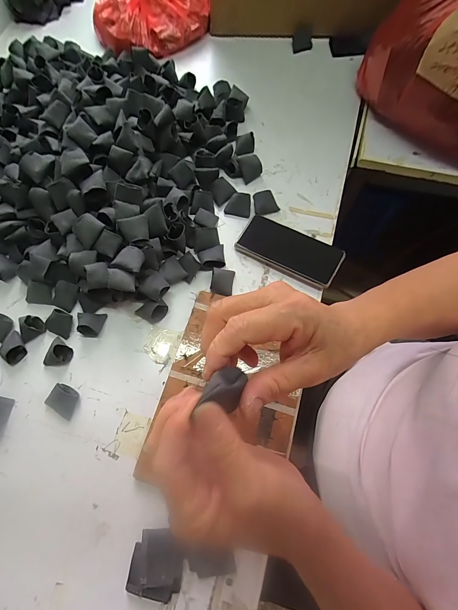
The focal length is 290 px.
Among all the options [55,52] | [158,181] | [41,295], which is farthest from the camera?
[55,52]

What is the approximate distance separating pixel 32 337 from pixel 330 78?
79.7 cm

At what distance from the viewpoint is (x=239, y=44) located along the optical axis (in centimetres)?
71.9

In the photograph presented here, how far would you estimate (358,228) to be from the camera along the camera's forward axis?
976 mm

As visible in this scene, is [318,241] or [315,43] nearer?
[318,241]

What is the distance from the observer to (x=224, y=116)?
592 millimetres

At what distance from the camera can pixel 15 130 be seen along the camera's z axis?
1.951 ft

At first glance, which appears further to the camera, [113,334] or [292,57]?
[292,57]

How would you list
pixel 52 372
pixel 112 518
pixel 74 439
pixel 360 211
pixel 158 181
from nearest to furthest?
pixel 112 518 → pixel 74 439 → pixel 52 372 → pixel 158 181 → pixel 360 211

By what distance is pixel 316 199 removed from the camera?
54.3cm

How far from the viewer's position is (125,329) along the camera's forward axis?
0.439m

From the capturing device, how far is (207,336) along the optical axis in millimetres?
187

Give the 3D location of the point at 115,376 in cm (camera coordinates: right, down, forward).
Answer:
(-16.7, 10.8, 40.8)

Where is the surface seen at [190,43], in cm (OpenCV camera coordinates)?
(-9.4, -59.2, 72.5)

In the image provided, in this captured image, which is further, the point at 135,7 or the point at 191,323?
the point at 135,7

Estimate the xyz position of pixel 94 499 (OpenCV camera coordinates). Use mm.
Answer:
(-174, 253, 343)

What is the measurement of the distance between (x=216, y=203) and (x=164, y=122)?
0.162 m

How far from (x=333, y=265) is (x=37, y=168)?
0.496 m

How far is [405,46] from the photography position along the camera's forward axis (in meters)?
0.504

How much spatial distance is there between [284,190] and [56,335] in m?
0.457

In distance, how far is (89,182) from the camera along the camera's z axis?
1.479 ft

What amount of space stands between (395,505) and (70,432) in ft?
1.265

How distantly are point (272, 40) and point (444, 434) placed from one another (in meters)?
0.822
